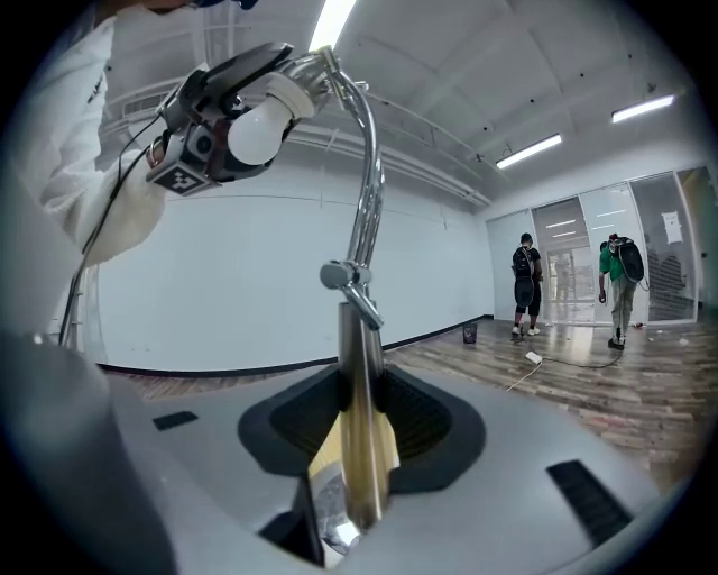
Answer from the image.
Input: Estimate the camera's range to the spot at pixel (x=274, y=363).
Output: Roughly 1.85 m from the viewpoint.
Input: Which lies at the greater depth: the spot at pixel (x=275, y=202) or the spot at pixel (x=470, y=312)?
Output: It's the spot at pixel (x=470, y=312).
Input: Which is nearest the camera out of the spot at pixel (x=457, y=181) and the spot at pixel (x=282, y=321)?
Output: Looks like the spot at pixel (x=282, y=321).
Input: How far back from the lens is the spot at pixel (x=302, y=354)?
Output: I'd say 1.99 m.
